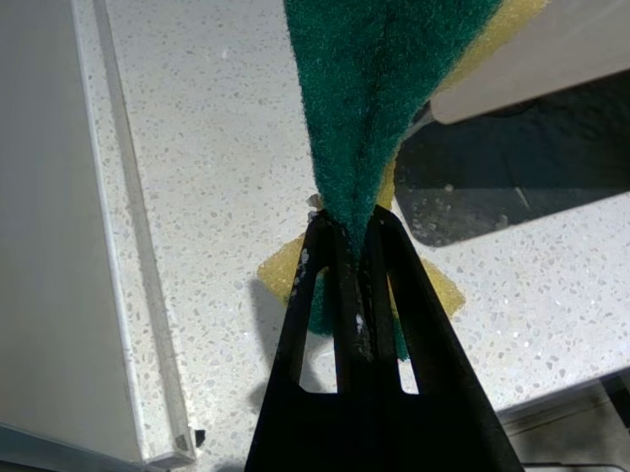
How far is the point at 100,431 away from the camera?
0.739ft

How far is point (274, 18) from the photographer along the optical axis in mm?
428

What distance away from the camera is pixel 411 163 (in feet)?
1.242

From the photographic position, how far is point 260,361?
0.989 feet

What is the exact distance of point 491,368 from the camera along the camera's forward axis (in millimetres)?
299

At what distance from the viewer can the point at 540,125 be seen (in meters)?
0.385
